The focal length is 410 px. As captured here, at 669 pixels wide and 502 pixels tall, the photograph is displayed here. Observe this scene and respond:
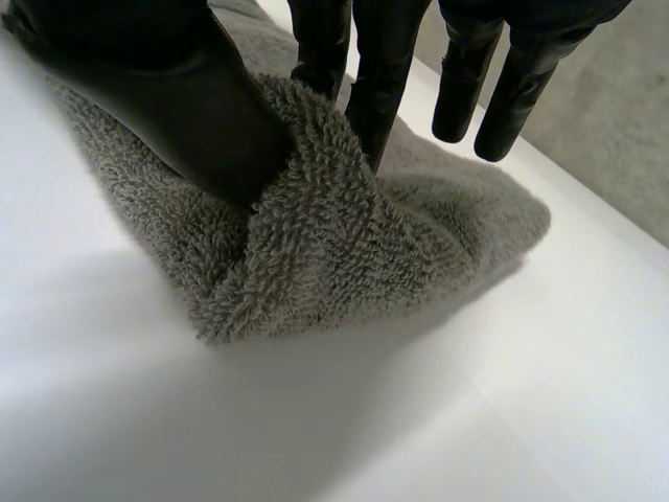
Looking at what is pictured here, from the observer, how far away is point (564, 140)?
611 mm

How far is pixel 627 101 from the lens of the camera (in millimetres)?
551

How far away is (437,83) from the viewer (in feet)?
2.200

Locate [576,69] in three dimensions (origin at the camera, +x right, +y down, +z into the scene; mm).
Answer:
(355, -258, 590)

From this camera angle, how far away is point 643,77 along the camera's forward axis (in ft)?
1.761

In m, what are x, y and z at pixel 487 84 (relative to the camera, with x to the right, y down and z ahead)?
(0.261, -0.272, 0.681)

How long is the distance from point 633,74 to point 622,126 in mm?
66

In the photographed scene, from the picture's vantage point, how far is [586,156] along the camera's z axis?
1.942 ft

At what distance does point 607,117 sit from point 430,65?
0.315m

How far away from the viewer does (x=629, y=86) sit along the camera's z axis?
1.796 ft

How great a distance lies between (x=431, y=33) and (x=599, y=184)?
0.394 meters

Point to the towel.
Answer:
[345, 242]

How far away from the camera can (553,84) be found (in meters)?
0.613

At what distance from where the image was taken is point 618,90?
0.557 meters
